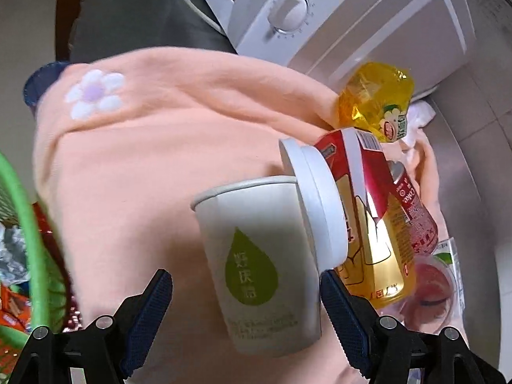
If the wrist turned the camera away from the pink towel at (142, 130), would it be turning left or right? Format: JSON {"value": "right"}
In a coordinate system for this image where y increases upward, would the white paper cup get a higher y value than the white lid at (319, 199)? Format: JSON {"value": "no"}
